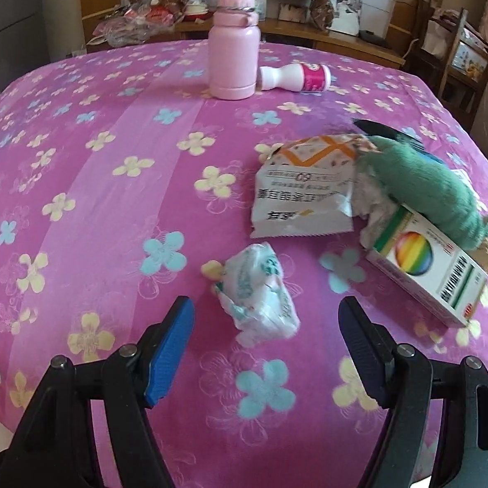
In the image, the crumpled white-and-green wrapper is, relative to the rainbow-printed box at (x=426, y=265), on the left.
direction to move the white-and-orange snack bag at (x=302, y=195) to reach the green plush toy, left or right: right
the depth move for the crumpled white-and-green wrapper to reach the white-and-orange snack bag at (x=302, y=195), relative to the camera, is farther
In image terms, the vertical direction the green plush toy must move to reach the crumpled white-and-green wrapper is down.
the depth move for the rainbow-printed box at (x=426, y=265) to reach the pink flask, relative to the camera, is farther
